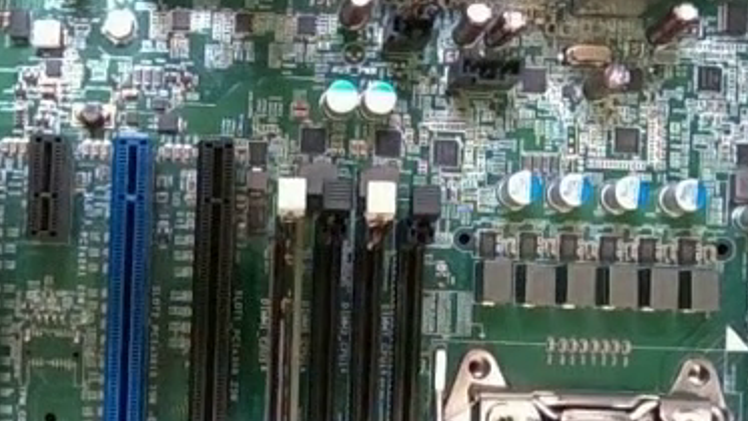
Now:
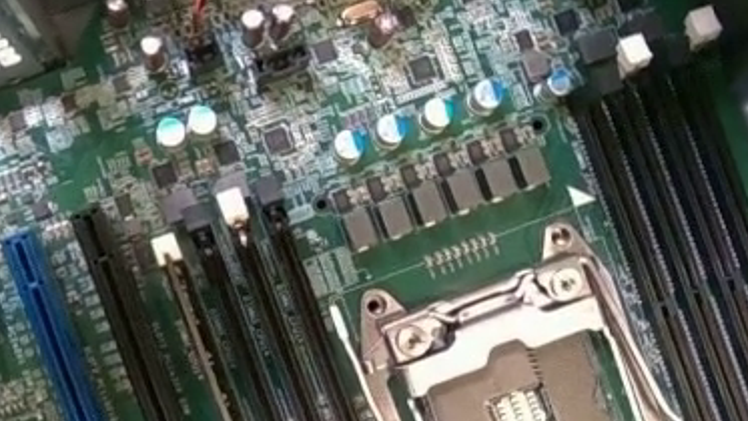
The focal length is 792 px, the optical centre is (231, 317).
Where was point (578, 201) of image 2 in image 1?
[732, 346]
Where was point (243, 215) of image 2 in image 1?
[388, 215]
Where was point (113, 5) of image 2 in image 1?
out of view
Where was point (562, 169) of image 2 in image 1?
[729, 306]
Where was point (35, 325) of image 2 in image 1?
[114, 241]
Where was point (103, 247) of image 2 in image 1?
[221, 188]
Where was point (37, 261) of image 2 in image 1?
[144, 174]
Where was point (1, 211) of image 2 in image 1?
[125, 106]
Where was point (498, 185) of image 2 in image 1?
[660, 294]
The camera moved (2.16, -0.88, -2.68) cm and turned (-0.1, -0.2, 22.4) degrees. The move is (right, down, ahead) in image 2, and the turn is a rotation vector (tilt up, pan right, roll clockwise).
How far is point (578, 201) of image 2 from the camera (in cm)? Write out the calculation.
In image 1: (732, 346)
Lens distortion: small
Corrected for the turn = (732, 346) rotated by (0.1, 0.2, -22.4) degrees = (709, 151)
Parallax in x = 709 - 578 = 131 px
Pixels from centre = 709 - 231 = 478 px
Depth = (focal length · move right - pixels from centre · move ahead) / parallax = (792 · 2.16 - 478 · (-2.68)) / 131 = (1710.72 - (-1281.04)) / 131 = 2991.76 / 131 = 22.8 cm
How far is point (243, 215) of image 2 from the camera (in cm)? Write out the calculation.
In image 1: (388, 215)
Lens distortion: small
Corrected for the turn = (388, 215) rotated by (0.1, 0.2, -22.4) degrees = (340, 161)
Parallax in x = 340 - 243 = 97 px
Pixels from centre = 340 - 231 = 109 px
Depth = (focal length · move right - pixels from centre · move ahead) / parallax = (792 · 2.16 - 109 · (-2.68)) / 97 = (1710.72 - (-292.12)) / 97 = 2002.84 / 97 = 20.6 cm
